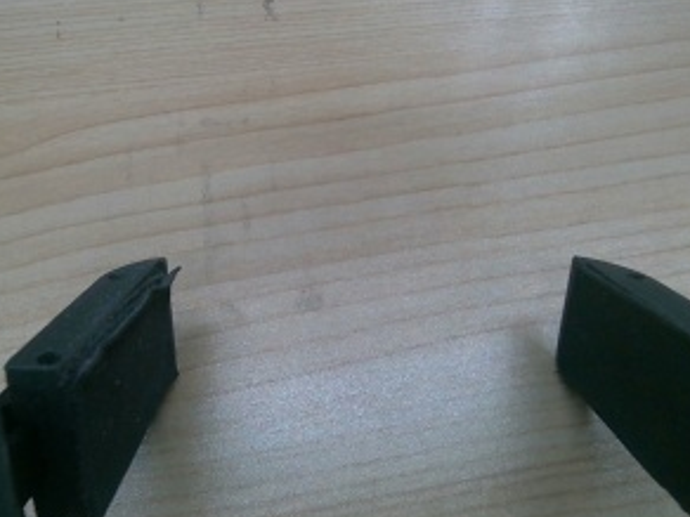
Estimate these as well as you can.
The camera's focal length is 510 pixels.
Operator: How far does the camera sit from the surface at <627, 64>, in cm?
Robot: 15.1 cm
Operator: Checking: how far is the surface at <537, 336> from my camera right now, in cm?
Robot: 11.4 cm
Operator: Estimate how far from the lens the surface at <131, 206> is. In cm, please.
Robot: 12.3 cm
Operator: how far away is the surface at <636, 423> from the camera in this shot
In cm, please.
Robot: 7.9 cm
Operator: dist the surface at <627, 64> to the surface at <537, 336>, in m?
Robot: 0.090 m
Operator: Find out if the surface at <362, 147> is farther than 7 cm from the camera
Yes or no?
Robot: yes
